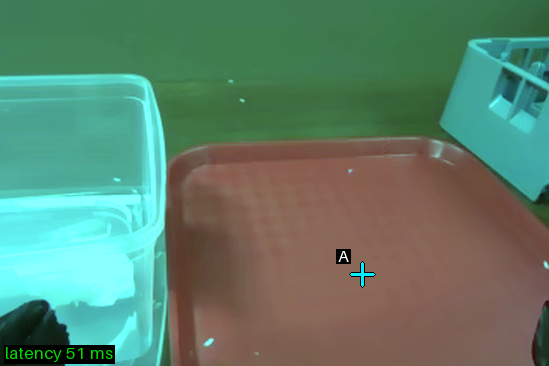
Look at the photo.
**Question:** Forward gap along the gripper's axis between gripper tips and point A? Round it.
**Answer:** 8 in.

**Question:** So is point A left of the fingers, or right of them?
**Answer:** Right.

